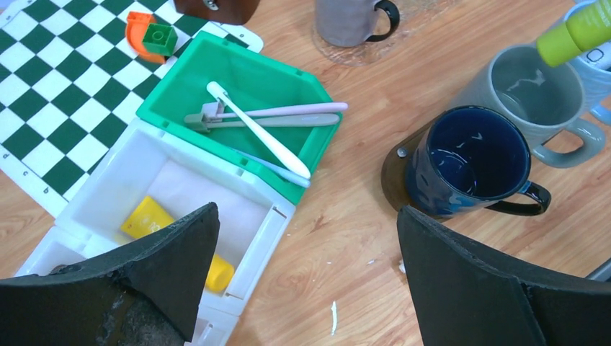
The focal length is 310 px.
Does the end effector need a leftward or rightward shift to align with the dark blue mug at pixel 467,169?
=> That's right.
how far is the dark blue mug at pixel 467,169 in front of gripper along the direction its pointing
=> Roughly 0.136 m ahead of the tips.
